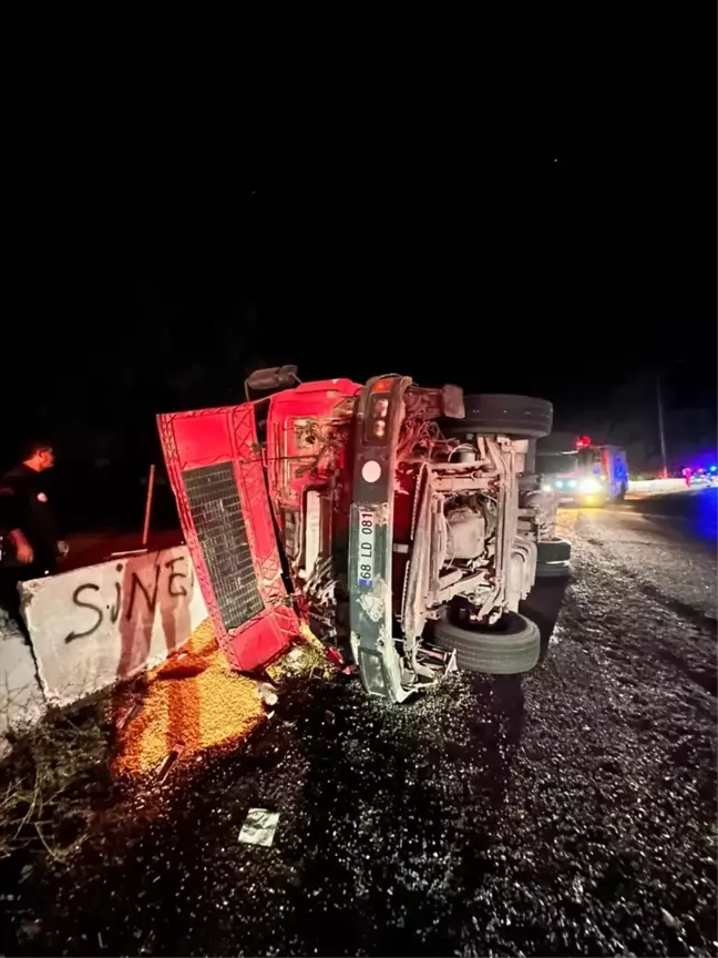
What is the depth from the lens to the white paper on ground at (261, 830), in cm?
238.7
